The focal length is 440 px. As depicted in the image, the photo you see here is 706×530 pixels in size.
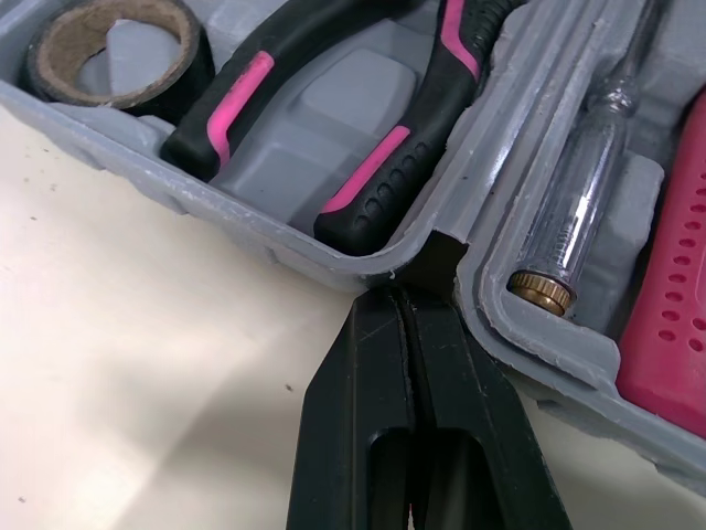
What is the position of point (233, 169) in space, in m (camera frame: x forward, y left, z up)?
(0.102, 0.030, 0.023)

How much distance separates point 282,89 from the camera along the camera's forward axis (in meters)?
0.11

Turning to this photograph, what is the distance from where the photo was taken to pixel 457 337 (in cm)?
7.1

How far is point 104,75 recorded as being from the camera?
10.9 cm

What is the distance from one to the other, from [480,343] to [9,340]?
10.0 centimetres

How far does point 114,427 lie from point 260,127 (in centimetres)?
7.6

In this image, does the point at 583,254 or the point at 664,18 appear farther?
the point at 664,18

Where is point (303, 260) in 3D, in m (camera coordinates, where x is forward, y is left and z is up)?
(0.082, 0.010, 0.001)

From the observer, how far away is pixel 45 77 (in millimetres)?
98

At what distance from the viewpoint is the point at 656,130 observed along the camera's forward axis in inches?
4.32

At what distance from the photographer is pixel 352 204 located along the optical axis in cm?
8.6

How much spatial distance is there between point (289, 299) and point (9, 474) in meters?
0.07

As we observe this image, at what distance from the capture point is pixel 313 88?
11.3cm

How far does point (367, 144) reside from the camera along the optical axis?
0.11 metres

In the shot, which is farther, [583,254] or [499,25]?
[499,25]

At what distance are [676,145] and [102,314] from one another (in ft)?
0.47

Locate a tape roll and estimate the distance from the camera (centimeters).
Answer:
[111, 50], 10.7 centimeters
